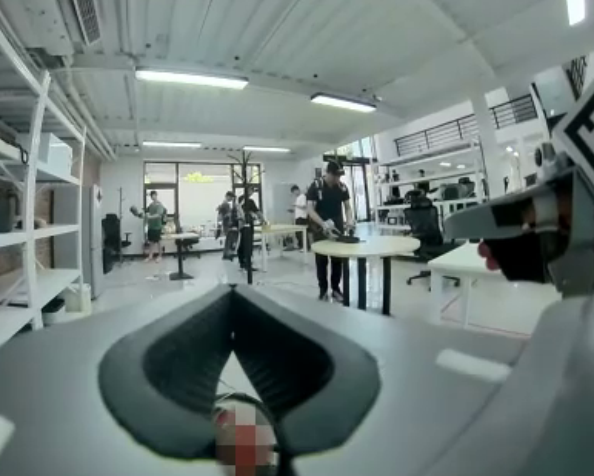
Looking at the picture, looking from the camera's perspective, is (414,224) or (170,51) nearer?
(170,51)

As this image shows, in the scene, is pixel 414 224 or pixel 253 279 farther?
pixel 253 279

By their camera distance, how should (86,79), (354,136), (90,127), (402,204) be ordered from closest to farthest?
(86,79)
(90,127)
(402,204)
(354,136)

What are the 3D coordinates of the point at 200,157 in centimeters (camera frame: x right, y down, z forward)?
(-210.2, -173.6, 460.9)

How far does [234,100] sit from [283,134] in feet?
5.426

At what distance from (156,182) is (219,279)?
2.615 metres

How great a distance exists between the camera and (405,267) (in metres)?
3.947

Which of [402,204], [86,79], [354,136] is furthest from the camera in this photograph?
[354,136]

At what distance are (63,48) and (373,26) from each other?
9.570 ft

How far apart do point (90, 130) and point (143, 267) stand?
281.6 cm

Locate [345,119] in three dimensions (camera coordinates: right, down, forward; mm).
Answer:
(1075, -2307, 4356)

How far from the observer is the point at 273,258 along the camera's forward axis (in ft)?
17.486

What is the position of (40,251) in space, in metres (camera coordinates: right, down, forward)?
(-2.677, 0.367, 1.613)

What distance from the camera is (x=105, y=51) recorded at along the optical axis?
1.296 meters

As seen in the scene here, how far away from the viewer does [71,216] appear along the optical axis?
6.227 ft

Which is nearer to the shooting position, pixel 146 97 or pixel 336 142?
pixel 146 97

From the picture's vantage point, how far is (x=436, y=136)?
21.299ft

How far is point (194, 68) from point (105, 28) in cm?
106.3

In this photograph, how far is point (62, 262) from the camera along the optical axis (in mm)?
1900

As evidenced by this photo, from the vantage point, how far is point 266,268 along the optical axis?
4.307 m

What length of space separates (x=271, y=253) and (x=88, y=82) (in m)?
4.980

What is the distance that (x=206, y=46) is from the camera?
5.535 ft

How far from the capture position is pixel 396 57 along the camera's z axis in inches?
92.63
